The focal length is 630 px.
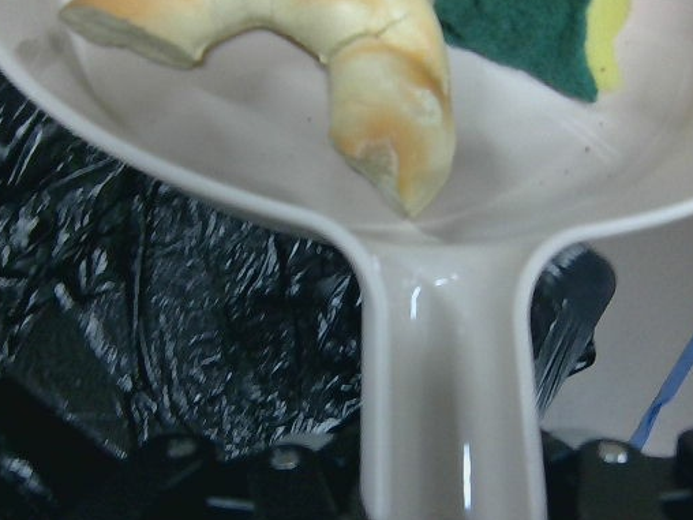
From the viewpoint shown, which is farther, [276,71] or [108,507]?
[276,71]

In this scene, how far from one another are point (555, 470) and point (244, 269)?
246 mm

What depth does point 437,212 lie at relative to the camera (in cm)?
17.8

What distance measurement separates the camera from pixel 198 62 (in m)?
0.186

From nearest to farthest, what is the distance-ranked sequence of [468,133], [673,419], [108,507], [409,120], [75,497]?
[108,507]
[409,120]
[468,133]
[75,497]
[673,419]

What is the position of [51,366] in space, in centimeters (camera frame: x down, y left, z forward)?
(5.5, 15.1, 33.2)

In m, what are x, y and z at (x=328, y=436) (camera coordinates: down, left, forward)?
(0.034, 0.004, 0.121)

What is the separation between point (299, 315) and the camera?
33.4 centimetres

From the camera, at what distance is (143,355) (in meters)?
0.332

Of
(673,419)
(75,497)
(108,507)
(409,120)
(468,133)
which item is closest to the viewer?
(108,507)

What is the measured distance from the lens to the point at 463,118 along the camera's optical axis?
190 millimetres

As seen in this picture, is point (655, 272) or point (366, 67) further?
point (655, 272)

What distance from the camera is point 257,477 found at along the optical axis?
104mm

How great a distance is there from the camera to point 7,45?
5.82 inches

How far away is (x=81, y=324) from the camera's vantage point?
0.334 meters

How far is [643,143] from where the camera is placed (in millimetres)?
181

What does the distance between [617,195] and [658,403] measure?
264mm

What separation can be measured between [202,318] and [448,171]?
0.199 meters

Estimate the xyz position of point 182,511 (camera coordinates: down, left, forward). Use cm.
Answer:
(4.0, 2.6, 10.0)

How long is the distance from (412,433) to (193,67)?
0.126m

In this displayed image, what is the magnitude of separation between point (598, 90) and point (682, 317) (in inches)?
10.22

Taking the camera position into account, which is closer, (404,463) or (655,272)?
(404,463)
